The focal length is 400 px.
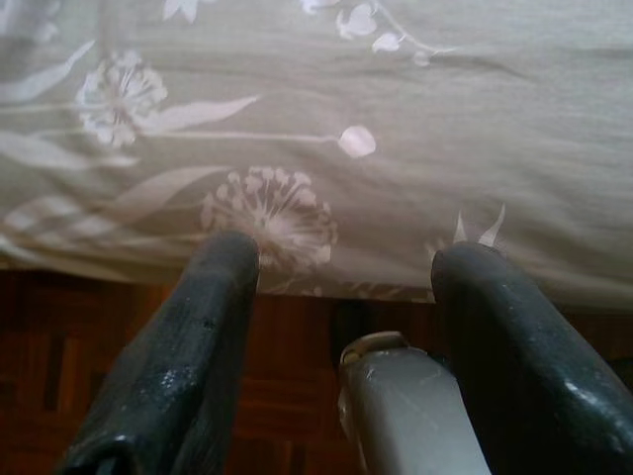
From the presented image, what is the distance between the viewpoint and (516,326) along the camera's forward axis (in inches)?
2.58

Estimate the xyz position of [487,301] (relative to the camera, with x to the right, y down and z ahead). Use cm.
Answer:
(3.2, 1.2, 7.4)

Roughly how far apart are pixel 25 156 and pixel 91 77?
6.4 centimetres

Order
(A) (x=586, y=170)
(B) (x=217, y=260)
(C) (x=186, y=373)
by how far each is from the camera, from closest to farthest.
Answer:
1. (C) (x=186, y=373)
2. (B) (x=217, y=260)
3. (A) (x=586, y=170)

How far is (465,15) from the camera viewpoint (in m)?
0.234

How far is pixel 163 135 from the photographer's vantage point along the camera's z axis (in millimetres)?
242

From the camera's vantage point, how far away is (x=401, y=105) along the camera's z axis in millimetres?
234

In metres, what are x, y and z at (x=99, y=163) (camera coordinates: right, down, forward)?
(-0.133, -0.045, 0.246)

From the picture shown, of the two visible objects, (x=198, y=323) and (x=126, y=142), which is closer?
(x=198, y=323)

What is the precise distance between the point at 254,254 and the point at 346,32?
0.192 m

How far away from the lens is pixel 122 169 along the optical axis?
24.5 centimetres

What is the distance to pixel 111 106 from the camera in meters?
0.244

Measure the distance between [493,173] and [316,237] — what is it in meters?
0.111

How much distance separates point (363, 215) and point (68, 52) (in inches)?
8.16

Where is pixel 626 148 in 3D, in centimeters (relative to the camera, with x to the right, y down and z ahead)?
(17.7, -5.0, 22.4)

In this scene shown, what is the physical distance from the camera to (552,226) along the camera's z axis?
0.764ft

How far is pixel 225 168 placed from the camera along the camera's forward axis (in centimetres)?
24.1

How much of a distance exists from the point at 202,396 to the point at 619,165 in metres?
0.261

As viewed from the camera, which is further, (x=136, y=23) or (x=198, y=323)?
(x=136, y=23)

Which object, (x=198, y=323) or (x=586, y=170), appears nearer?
(x=198, y=323)

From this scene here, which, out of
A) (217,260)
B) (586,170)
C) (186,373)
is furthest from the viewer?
(586,170)

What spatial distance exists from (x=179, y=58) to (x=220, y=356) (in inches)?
9.04

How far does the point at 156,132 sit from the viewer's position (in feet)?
0.794
